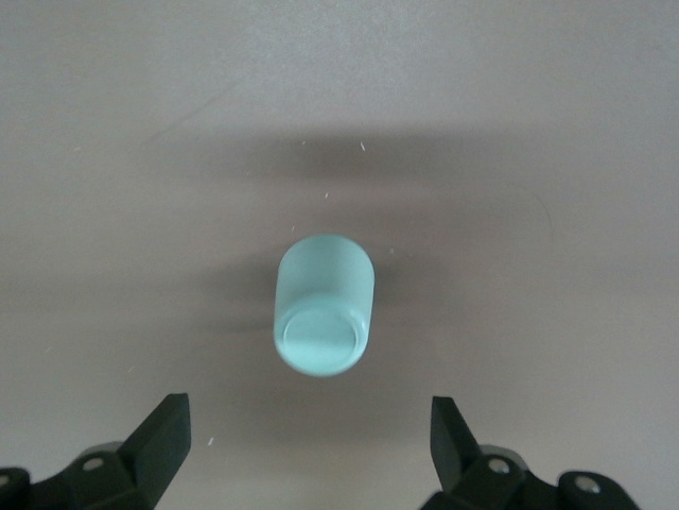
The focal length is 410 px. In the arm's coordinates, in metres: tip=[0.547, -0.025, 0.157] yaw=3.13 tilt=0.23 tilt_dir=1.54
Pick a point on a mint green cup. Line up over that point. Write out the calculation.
Mint green cup: pixel (324, 305)
Spot straight below the gripper: (322, 318)
Offset right in the image ≈ 0.001 m
Offset up in the image ≈ 0.007 m
Image right, in the arm's axes = (cos(yaw), sin(yaw)) = (cos(3.13), sin(3.13)) = (-1.000, 0.012)
Image up, in the arm's axes = (-sin(yaw), cos(yaw)) = (-0.012, -1.000)
Move = offset right × image right + offset up × image up = 0.001 × (-1.000, 0.012) + 0.007 × (-0.012, -1.000) = (-0.001, -0.007) m
Target = tip + move = (0.547, -0.025) + (-0.001, -0.007) = (0.546, -0.032) m
Length of the move = √((-0.001)² + (-0.007)²) = 0.007 m
Already lined up (within 0.02 m)? 0.007 < 0.02, so yes
